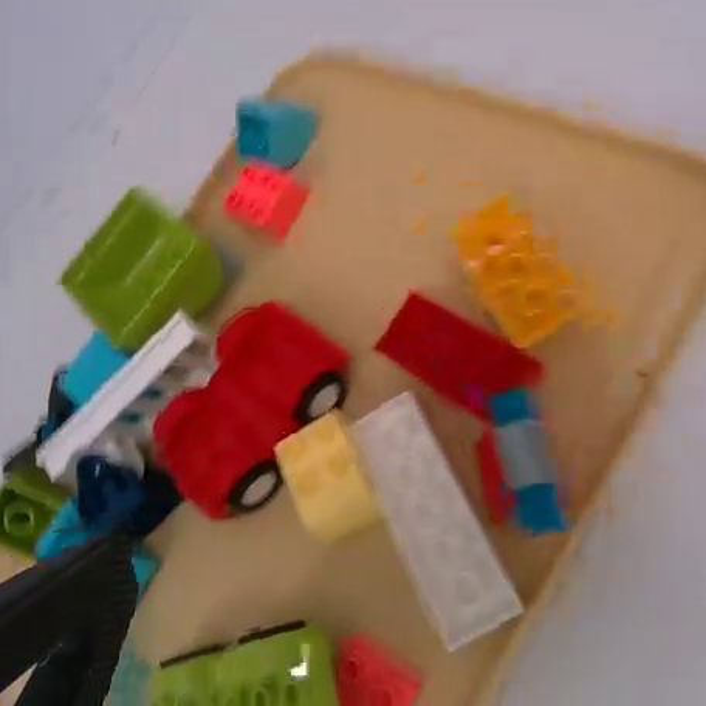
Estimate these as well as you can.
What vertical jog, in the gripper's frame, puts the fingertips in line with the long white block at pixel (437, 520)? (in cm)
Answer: The TCP, moving up or down in the gripper frame to center on the long white block at pixel (437, 520), needs to go 9.3cm down.
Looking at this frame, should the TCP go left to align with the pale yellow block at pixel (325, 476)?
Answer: Yes
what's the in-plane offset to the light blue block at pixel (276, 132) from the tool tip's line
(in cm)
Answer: It needs 7.9cm to the left and 3.0cm up.
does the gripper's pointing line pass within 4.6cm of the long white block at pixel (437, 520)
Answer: No
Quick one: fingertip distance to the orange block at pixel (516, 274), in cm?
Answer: I estimate 17.0cm.
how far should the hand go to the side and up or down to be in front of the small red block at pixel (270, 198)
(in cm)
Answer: Adjust 8.0cm to the left and 0.0cm up.
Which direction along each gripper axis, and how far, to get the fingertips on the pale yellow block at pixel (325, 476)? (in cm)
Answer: Move 4.0cm to the left, 8.8cm down and 12.9cm forward.
